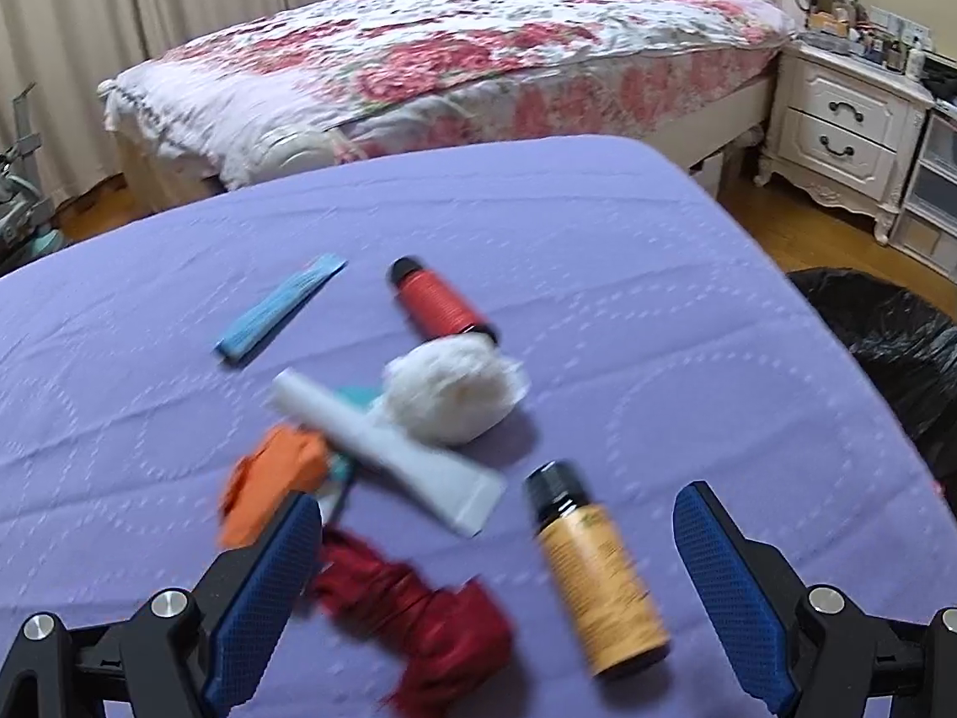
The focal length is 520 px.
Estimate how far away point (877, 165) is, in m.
1.23
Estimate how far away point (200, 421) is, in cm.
20.4
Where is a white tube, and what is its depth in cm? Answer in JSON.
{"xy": [453, 487], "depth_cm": 17.2}
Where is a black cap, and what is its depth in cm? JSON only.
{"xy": [556, 484], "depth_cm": 15.7}
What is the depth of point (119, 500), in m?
0.17
